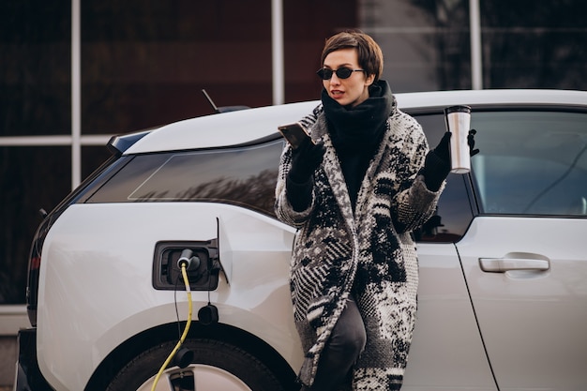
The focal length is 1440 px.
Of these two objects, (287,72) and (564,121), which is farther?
(287,72)

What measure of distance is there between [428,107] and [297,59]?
309 inches

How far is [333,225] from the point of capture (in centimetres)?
482

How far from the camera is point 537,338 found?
5066mm

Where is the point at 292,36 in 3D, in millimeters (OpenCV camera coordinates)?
(-13, -1489, 13484)

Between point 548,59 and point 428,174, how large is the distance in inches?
363

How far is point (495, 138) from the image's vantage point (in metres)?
5.70

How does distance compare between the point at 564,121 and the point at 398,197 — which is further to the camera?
the point at 564,121

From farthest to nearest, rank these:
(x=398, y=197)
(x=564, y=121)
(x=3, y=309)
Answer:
(x=3, y=309) → (x=564, y=121) → (x=398, y=197)

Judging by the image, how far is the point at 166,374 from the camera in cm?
518

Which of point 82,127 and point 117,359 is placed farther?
point 82,127

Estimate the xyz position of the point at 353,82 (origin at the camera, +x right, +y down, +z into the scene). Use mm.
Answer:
(204, -383, 4879)

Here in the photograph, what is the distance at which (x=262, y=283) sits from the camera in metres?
5.21

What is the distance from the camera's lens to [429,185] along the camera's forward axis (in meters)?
4.67

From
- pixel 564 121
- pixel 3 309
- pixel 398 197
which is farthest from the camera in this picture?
pixel 3 309

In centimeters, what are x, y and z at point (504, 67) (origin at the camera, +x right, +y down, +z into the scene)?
(198, -121, 1359)

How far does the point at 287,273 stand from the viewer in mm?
5211

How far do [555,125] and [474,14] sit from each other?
8054 mm

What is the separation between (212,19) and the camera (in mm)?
13391

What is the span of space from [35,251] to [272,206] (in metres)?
0.94

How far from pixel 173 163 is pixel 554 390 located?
1.73 m

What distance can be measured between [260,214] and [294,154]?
0.95m

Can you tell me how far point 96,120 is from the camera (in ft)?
43.7
